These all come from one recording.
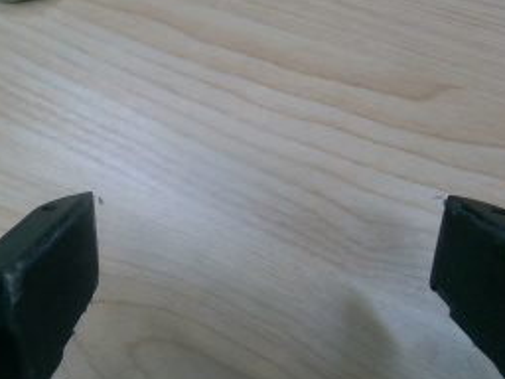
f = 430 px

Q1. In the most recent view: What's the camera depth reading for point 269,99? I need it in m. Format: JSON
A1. {"answer_m": 0.16}

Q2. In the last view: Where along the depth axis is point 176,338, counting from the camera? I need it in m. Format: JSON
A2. {"answer_m": 0.11}

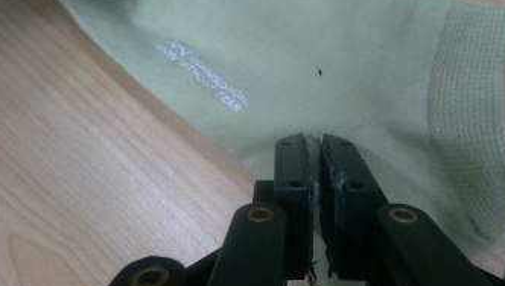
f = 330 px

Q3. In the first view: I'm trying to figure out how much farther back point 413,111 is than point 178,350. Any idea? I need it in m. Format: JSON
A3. {"answer_m": 0.05}

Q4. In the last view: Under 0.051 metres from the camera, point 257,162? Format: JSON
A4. {"answer": false}

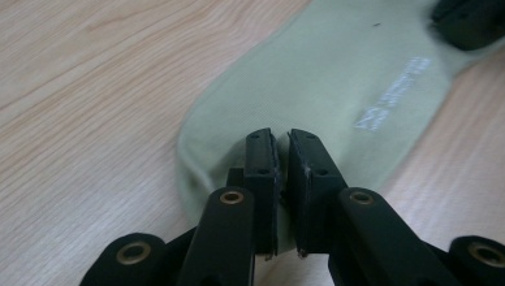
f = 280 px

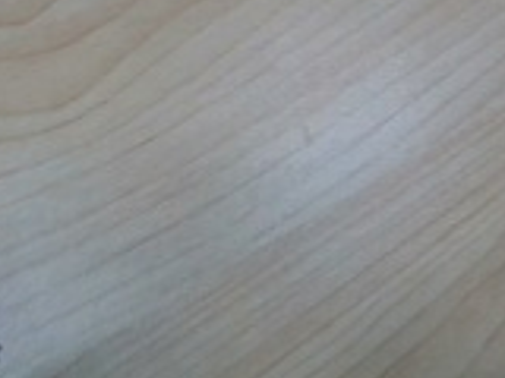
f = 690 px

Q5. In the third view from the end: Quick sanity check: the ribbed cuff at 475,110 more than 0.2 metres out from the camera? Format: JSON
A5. {"answer": false}

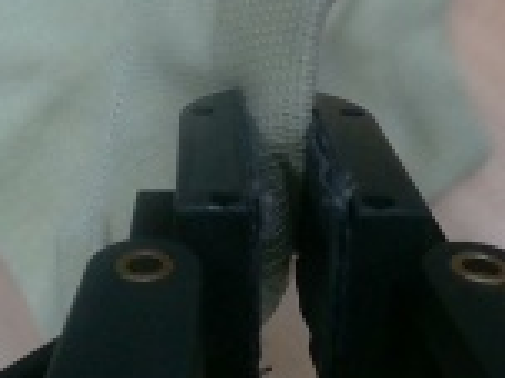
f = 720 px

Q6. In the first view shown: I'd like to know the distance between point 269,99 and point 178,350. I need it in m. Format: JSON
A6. {"answer_m": 0.09}

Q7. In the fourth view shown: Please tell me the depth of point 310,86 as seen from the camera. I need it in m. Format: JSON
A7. {"answer_m": 0.15}

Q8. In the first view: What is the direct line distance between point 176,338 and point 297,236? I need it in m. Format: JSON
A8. {"answer_m": 0.05}

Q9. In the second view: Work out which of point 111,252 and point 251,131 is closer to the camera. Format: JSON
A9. {"answer": "point 251,131"}

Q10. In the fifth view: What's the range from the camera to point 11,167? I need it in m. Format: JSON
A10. {"answer_m": 0.18}

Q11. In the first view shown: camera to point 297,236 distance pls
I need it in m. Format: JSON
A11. {"answer_m": 0.13}

